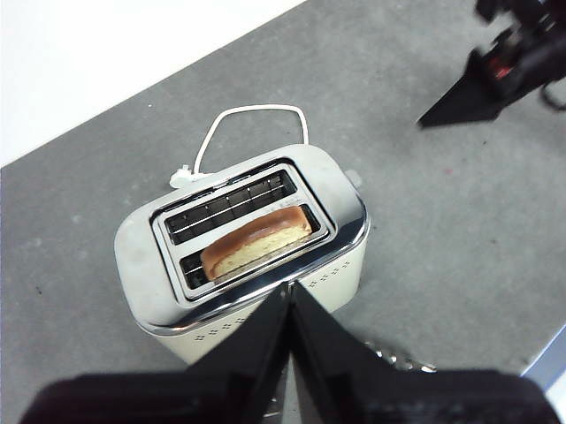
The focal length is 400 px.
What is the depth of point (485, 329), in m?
0.507
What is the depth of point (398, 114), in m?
0.713
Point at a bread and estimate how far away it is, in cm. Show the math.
Position in the image: (286, 225)
Edges: (202, 264), (304, 216)
Apparent size = √((304 - 202)² + (264 - 216)²) = 113 px
Actual size ≈ 10.0 cm
Depth = focal length × actual size / apparent size = 400 × 10.0 / 113 = 35.4 cm
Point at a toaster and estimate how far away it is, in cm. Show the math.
Position in the image: (187, 311)
Edges: (125, 294), (364, 206)
Apparent size = √((364 - 125)² + (294 - 206)²) = 255 px
Actual size ≈ 24.2 cm
Depth = focal length × actual size / apparent size = 400 × 24.2 / 255 = 38.0 cm
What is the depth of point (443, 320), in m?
0.516
